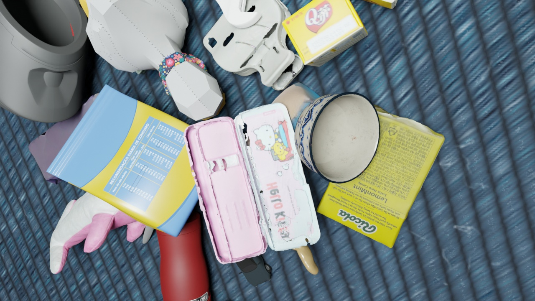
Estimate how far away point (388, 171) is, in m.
0.535
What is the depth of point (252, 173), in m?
0.512
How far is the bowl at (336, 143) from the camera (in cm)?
50.1
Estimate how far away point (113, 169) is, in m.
0.526
